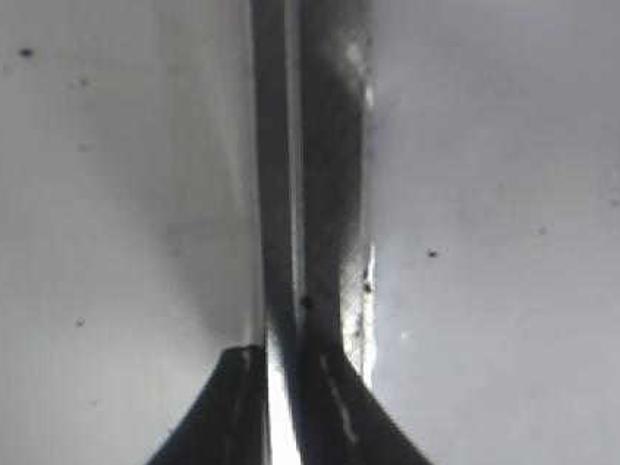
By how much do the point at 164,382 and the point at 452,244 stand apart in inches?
2.09

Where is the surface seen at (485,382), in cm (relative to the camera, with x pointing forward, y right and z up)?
(12.9, 3.0, -2.6)

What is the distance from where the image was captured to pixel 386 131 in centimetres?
10.8

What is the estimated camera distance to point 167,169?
0.108m

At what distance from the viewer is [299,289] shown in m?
0.118

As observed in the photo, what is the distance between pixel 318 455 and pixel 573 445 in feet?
0.203

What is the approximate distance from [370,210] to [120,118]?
4.1cm

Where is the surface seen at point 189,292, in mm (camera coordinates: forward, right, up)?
(117, -20, -10)

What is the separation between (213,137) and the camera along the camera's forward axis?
106 millimetres

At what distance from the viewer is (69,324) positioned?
0.383ft

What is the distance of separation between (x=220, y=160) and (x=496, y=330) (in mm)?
55

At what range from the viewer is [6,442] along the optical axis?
12.2 cm

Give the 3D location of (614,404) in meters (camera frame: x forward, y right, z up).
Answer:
(0.135, 0.054, -0.031)

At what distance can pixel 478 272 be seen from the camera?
0.120m

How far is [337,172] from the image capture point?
0.110 metres

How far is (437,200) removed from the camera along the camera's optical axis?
114 mm

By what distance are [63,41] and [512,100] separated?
0.065 meters

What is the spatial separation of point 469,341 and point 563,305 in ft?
0.054
